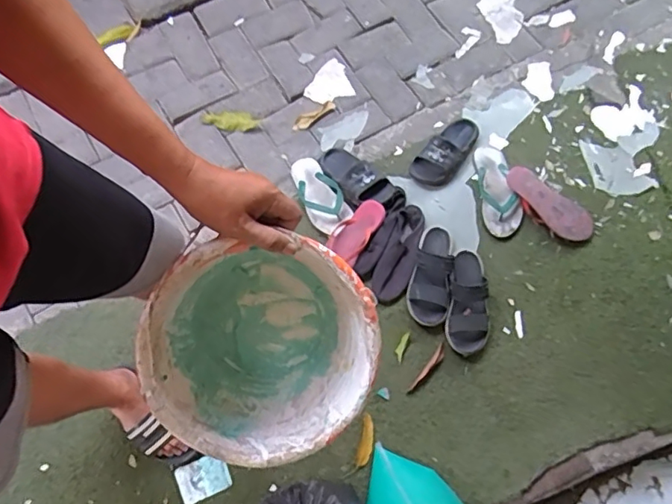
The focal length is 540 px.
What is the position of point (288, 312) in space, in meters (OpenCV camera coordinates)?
(-0.062, 0.079, 0.712)

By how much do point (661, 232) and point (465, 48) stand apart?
0.77 m

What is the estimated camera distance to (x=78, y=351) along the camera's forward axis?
1.32m

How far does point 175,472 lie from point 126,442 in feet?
0.42

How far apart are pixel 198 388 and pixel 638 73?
158.8 cm

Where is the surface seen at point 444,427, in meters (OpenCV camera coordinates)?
(0.244, 0.394, 1.209)

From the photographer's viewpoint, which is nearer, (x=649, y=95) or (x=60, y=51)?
(x=60, y=51)

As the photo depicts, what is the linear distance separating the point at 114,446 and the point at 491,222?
3.360ft

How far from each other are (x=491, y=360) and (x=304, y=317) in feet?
2.30

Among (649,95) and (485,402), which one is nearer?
(485,402)

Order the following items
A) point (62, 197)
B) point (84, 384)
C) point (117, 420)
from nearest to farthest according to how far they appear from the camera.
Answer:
point (62, 197) < point (84, 384) < point (117, 420)

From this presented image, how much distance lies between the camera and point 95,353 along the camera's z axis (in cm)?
131.8

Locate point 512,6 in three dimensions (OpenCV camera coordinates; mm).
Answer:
(560, -778, 1705)

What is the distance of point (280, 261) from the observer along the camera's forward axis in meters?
0.70

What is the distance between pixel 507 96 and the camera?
1.54 m

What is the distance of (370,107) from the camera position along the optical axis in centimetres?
156.3

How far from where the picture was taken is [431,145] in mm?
1400

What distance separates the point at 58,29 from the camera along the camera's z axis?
1.408ft

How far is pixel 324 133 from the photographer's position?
4.993 ft

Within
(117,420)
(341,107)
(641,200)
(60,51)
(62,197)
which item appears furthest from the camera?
(341,107)

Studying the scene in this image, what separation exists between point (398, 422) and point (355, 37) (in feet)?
3.72

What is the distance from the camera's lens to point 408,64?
1624 mm

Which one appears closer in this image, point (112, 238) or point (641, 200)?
point (112, 238)
